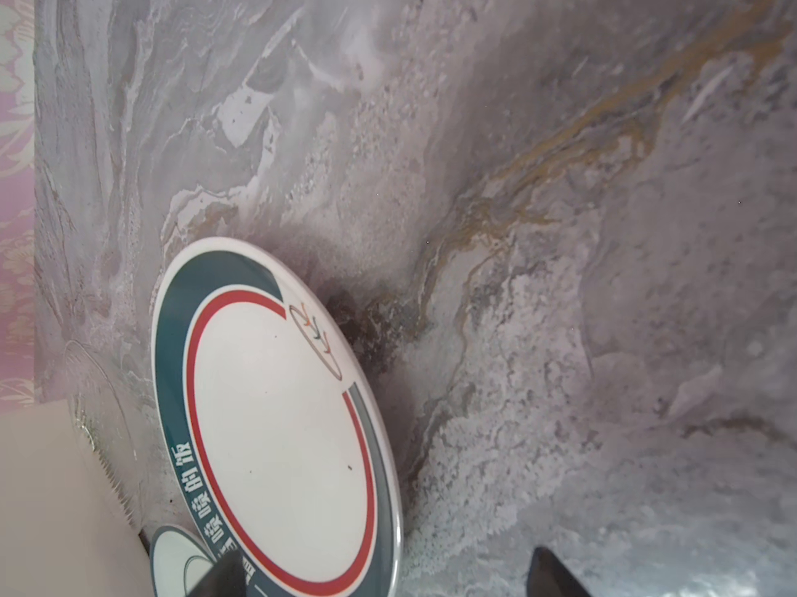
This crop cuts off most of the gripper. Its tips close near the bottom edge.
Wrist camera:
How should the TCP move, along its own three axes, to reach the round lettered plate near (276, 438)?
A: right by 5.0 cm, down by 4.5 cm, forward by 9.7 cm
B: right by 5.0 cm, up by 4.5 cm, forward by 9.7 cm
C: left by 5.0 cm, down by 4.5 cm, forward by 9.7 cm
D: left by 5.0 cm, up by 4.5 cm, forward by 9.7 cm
C

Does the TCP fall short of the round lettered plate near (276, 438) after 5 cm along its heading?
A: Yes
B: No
A

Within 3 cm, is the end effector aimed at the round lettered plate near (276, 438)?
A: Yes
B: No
B

